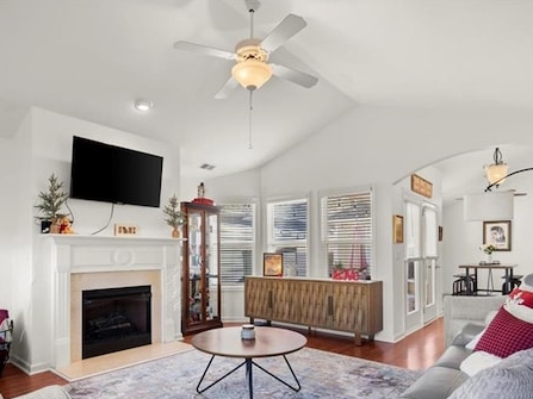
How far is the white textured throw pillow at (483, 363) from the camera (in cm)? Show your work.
Edge pixels: (461, 371), (494, 355)
Real size ~ 20.9 cm
Apparent size = sqrt((494 - 461)**2 + (371 - 355)**2) = 37 px
Focal length ~ 370 px
Distance from the camera = focal length * real size / apparent size = 370 * 20.9 / 37 = 209.0 cm
